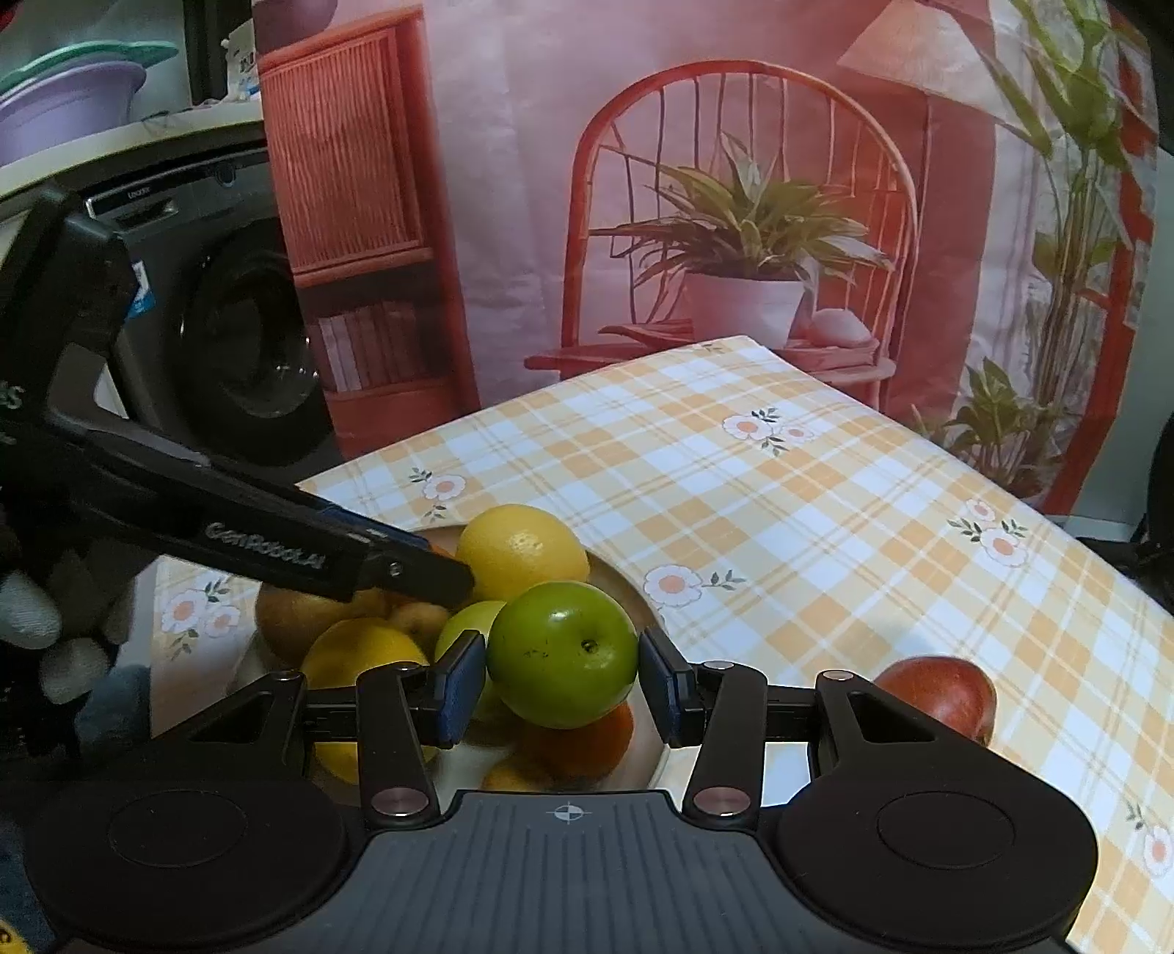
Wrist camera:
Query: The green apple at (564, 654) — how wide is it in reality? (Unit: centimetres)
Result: Roughly 3.9 cm.
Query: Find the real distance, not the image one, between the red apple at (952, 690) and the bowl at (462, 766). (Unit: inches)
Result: About 7.4 in.
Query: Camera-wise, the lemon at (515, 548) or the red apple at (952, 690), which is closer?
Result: Pretty sure it's the red apple.
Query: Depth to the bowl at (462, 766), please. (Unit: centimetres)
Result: Around 20.0 cm.
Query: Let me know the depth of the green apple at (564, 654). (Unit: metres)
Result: Close to 0.129 m.
